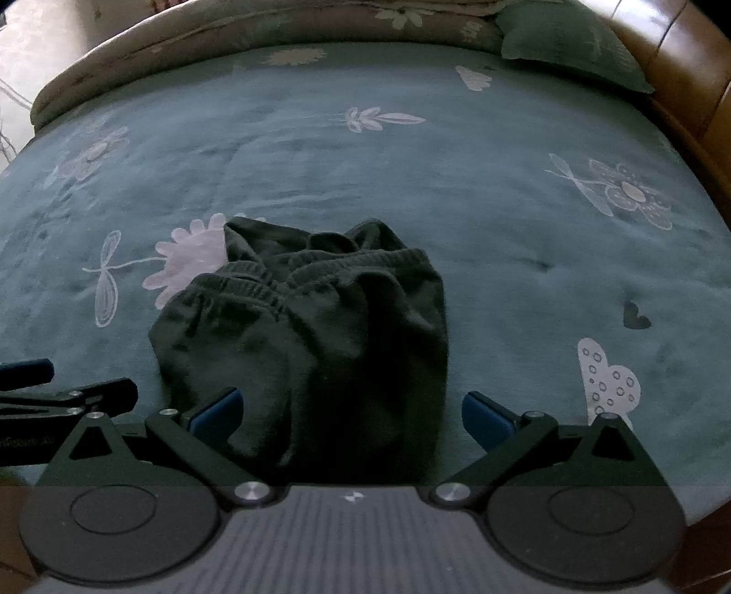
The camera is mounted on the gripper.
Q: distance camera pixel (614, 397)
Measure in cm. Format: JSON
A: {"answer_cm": 22.9}
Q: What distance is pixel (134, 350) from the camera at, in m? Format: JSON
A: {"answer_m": 0.272}
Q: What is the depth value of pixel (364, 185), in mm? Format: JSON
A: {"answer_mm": 360}
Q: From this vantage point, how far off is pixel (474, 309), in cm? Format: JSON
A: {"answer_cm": 28.0}
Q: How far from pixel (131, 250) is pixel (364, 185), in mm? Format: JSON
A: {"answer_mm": 281}
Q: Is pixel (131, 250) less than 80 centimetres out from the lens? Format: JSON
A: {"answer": true}
